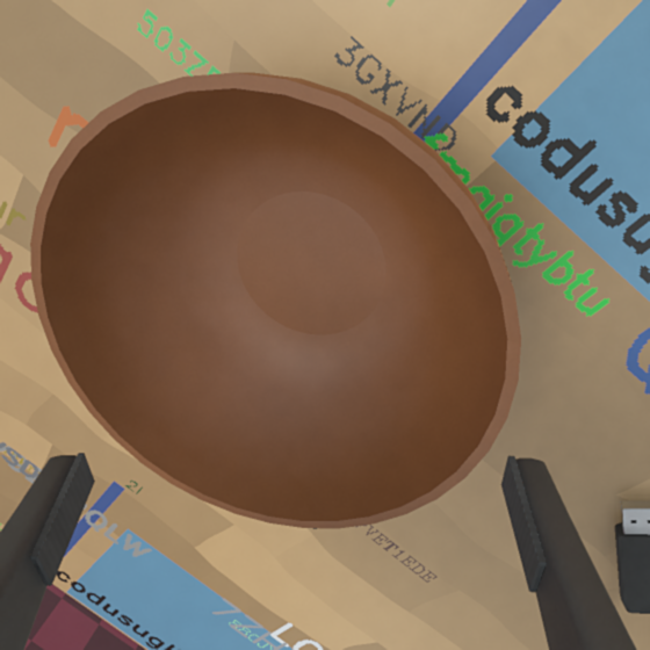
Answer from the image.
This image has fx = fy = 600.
Input: The plug near (634,556) closer than point (632,107)?
Output: nope
Input: Is point (578,134) at a shallower depth than point (600,532)?
Output: yep
Input: What's the camera depth reading for the bowl near (276,298)? A rough figure will do.
Output: I'd say 21 cm.
